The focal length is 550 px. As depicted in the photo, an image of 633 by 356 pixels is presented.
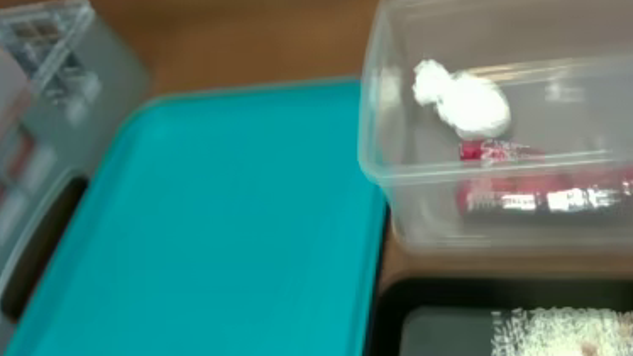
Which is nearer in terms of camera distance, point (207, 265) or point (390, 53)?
point (390, 53)

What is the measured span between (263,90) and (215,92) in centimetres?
5.7

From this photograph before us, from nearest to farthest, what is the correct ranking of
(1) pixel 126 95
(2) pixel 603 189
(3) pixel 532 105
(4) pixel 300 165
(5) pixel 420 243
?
(2) pixel 603 189 → (5) pixel 420 243 → (3) pixel 532 105 → (4) pixel 300 165 → (1) pixel 126 95

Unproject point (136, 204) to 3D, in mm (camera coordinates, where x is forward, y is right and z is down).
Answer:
(549, -171, 26)

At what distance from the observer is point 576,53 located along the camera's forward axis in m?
0.45

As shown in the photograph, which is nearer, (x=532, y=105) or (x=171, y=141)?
(x=532, y=105)

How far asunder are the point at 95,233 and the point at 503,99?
0.39 meters

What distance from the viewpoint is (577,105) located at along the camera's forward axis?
434mm

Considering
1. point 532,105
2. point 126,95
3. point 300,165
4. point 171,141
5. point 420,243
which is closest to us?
point 420,243

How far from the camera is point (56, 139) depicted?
556 mm

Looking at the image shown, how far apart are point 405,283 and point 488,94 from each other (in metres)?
0.17

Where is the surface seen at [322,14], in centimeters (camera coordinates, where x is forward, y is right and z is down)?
(64.2, 0.9, -18.8)

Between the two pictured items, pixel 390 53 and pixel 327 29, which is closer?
pixel 390 53

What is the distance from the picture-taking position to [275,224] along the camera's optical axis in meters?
0.47

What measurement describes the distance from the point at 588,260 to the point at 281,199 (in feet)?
0.84

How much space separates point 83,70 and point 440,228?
15.98 inches

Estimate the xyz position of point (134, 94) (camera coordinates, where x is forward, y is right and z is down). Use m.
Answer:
(0.646, -0.202, -0.094)

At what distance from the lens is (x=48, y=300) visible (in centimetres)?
50.1

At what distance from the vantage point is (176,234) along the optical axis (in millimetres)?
506

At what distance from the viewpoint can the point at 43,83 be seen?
547 mm

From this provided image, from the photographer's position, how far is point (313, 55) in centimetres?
60.1

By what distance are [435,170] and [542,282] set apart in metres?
0.10

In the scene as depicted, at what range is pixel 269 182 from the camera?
0.51 meters
